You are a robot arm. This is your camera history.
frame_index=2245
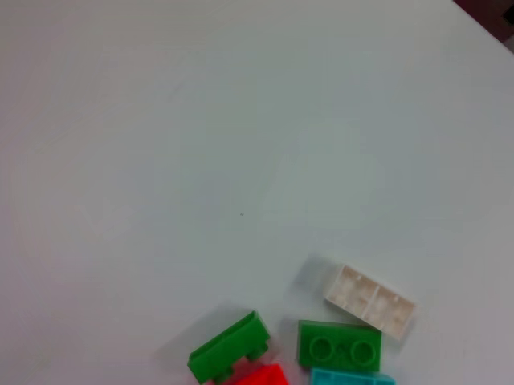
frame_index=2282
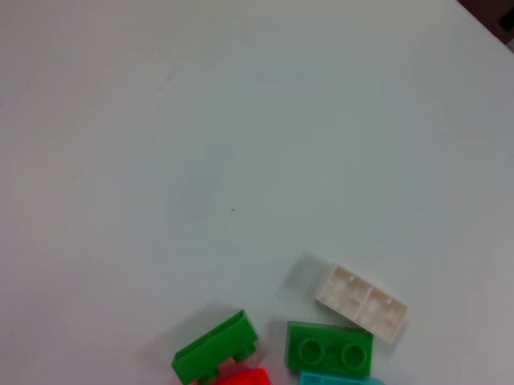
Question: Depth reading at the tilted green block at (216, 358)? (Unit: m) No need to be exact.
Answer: approx. 0.18 m

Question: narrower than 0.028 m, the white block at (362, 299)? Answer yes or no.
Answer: yes

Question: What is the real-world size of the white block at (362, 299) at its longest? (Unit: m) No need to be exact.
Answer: approx. 0.03 m

